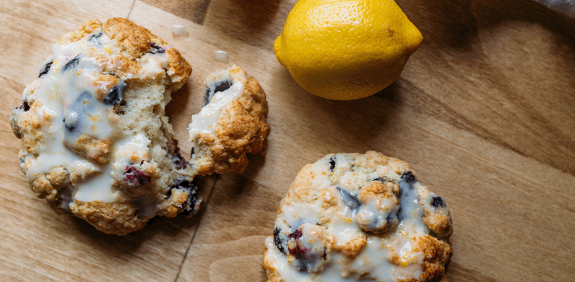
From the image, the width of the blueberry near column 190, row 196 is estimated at 0.014 m.
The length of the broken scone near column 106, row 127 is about 0.097 m.
